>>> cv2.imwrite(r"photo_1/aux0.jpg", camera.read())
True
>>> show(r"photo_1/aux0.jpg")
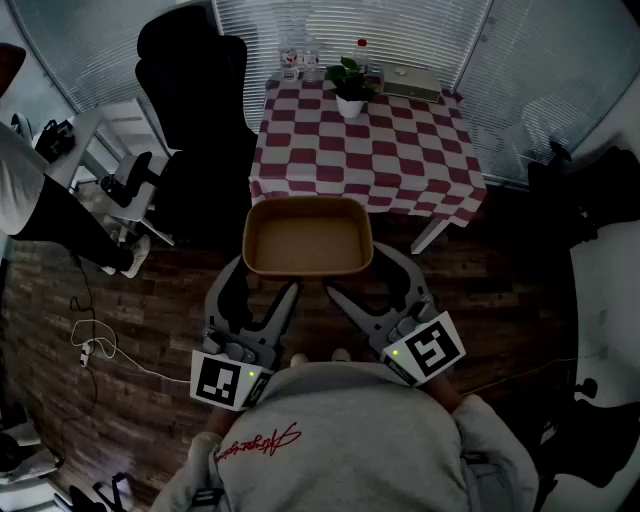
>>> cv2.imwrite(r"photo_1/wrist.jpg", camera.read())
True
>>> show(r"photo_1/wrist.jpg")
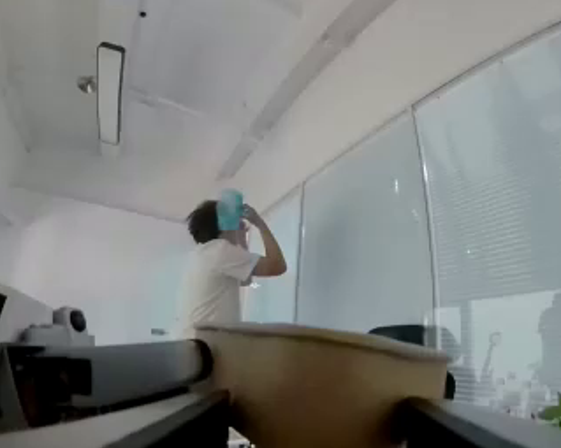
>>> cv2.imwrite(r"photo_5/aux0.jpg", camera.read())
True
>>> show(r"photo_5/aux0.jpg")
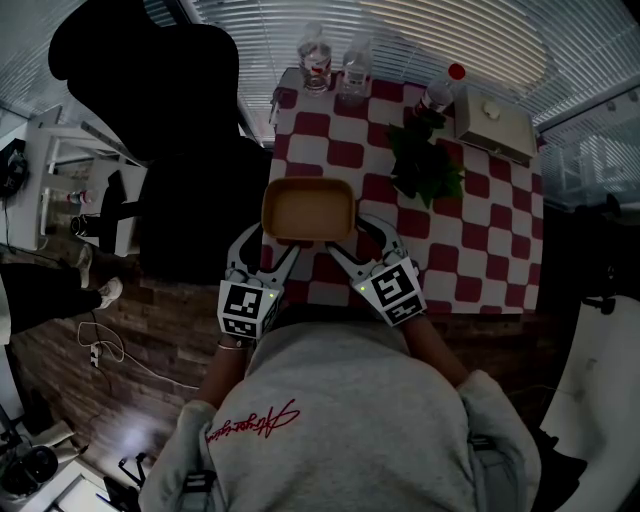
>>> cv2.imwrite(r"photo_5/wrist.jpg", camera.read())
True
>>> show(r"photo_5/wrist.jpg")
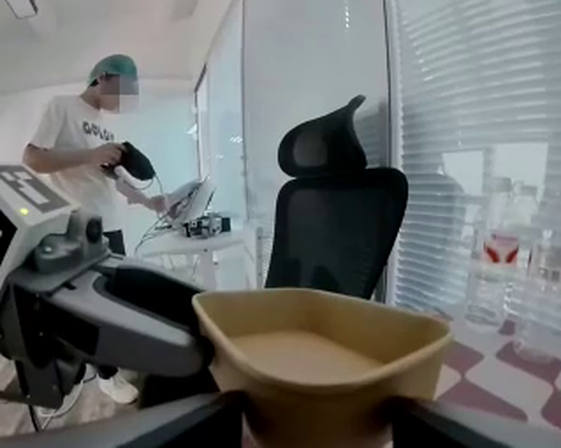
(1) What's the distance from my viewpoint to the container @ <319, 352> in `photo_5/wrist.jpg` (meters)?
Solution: 0.14
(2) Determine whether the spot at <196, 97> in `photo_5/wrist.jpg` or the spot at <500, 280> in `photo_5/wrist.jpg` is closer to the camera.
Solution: spot at <500, 280> in `photo_5/wrist.jpg`
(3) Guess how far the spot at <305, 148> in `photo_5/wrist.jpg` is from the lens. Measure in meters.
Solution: 0.71
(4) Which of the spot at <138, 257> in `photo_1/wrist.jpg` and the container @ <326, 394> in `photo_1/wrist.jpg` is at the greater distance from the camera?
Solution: spot at <138, 257> in `photo_1/wrist.jpg`
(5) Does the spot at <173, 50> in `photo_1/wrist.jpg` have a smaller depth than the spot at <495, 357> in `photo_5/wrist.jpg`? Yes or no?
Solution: No.
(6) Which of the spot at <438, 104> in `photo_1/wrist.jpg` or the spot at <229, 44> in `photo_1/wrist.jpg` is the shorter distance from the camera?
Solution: spot at <438, 104> in `photo_1/wrist.jpg`
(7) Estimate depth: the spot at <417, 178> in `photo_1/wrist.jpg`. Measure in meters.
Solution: 1.17
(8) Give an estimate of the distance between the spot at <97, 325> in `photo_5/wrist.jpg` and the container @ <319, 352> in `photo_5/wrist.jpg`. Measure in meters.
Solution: 0.12
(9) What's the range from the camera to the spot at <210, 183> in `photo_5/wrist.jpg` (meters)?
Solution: 1.67
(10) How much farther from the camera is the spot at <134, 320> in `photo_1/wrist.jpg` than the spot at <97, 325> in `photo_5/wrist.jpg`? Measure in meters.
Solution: 2.73
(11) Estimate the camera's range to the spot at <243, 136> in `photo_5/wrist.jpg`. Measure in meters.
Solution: 1.52
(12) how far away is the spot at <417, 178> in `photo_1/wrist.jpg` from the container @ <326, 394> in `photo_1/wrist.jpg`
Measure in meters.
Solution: 1.30
